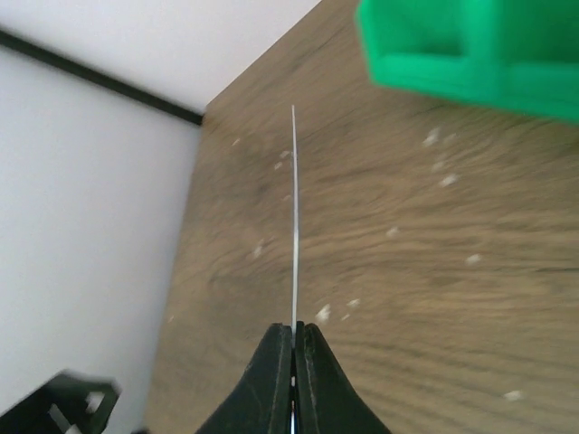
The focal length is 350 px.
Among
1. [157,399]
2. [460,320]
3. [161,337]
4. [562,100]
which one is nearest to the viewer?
[562,100]

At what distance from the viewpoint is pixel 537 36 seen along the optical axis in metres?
0.213

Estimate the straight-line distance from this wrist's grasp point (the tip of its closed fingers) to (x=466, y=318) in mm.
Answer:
192

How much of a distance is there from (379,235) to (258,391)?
275mm

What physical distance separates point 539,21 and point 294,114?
0.323 m

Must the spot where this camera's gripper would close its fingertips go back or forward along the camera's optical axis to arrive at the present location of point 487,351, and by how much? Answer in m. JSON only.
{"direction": "forward", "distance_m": 0.130}

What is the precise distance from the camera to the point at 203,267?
0.630 metres

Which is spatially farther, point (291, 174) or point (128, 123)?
point (128, 123)

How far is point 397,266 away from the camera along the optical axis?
297mm

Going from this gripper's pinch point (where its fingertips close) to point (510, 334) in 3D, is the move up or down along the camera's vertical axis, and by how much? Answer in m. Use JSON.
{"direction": "down", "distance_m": 0.039}

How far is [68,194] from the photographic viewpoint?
71.9 centimetres

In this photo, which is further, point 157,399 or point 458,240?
point 157,399

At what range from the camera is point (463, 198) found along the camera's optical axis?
263mm

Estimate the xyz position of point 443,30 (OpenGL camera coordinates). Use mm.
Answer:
(139, 166, -311)

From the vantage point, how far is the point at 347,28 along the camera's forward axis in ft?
1.455

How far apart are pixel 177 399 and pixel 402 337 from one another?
1.511ft

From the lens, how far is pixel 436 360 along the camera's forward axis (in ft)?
0.821

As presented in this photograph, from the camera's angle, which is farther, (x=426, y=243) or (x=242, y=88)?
(x=242, y=88)

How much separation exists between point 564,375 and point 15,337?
80.2 cm

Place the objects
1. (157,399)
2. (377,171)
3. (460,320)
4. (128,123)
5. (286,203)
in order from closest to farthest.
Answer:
(460,320) < (377,171) < (286,203) < (157,399) < (128,123)

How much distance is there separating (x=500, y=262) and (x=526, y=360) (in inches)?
2.36

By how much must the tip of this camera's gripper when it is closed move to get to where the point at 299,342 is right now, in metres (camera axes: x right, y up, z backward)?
(0.001, 0.005, 0.012)

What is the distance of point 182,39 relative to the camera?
25.36 inches

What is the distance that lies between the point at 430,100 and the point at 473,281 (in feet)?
0.533

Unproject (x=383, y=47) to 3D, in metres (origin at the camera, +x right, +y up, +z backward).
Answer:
(0.084, 0.149, -0.307)

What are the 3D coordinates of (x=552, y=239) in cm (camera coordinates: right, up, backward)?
(16.0, -1.3, -21.1)

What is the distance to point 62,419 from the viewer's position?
0.298 meters
